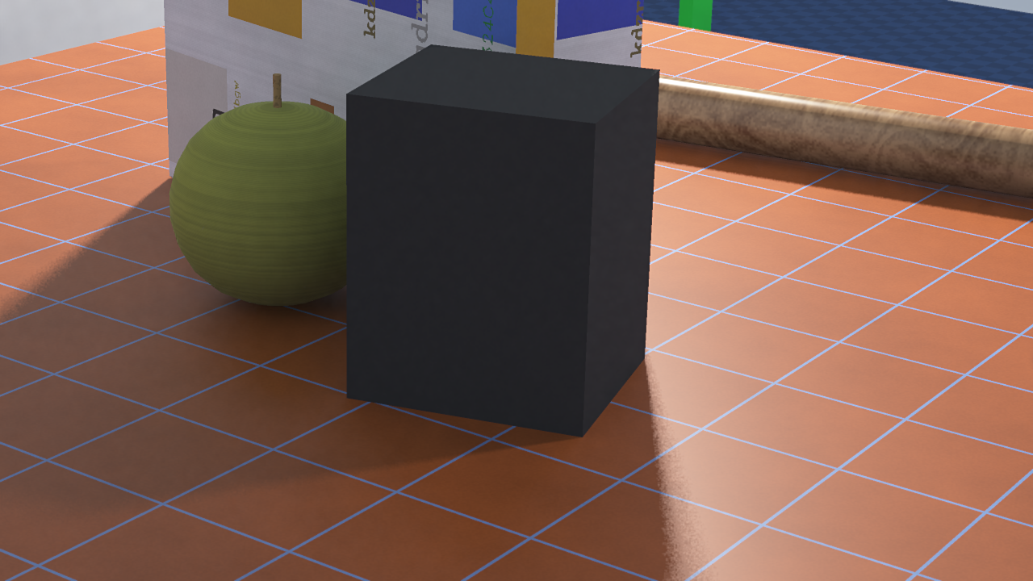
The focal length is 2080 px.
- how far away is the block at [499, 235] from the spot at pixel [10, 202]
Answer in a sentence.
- My estimate is 25.6cm.
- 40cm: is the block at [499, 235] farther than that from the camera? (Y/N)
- Y
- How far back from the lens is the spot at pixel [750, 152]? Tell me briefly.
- Roughly 81.2cm.
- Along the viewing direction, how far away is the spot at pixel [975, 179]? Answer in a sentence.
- It's about 76.7cm away.
